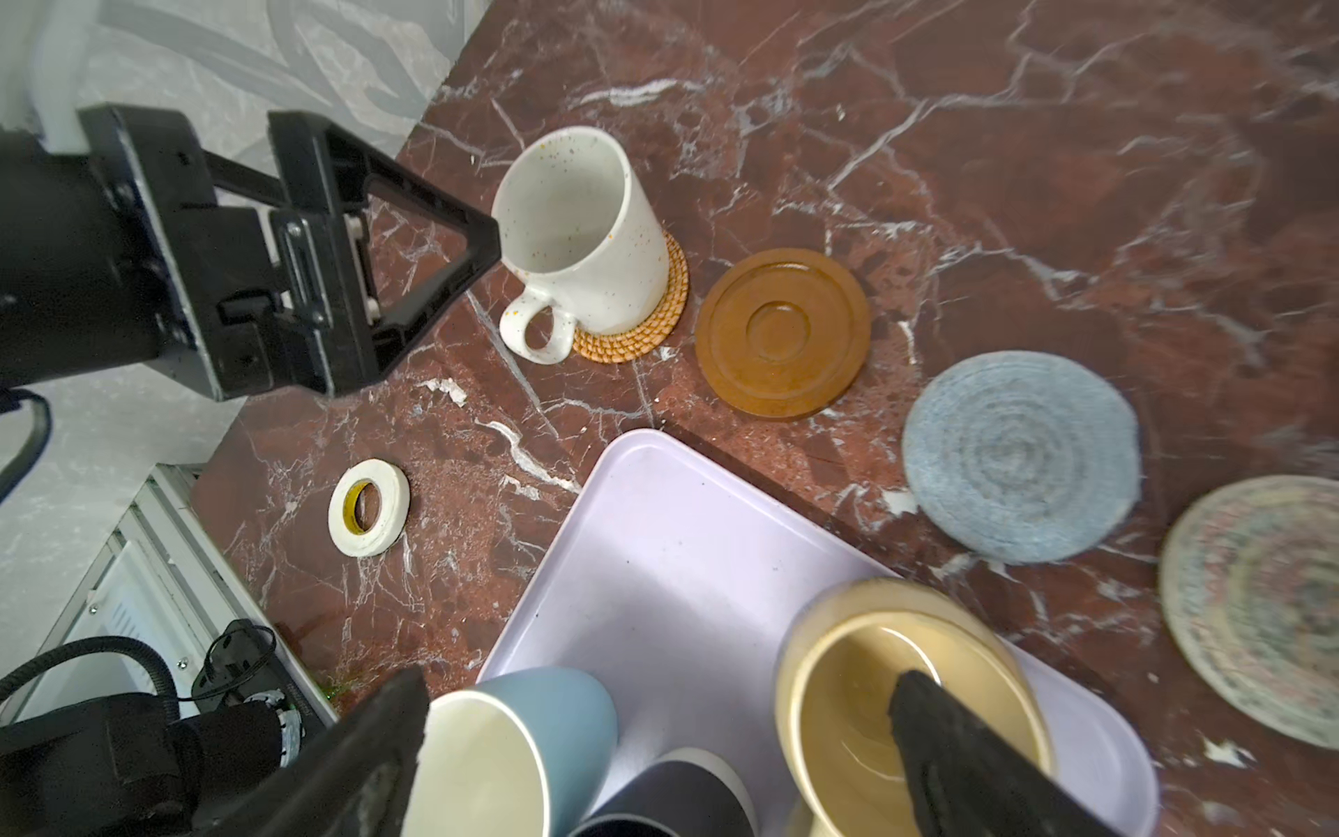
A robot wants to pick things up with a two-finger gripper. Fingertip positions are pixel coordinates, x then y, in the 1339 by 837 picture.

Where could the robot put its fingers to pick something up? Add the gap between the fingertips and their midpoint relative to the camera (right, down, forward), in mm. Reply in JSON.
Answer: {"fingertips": [[360, 570], [384, 451]], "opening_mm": 90, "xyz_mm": [-228, 67, 386]}

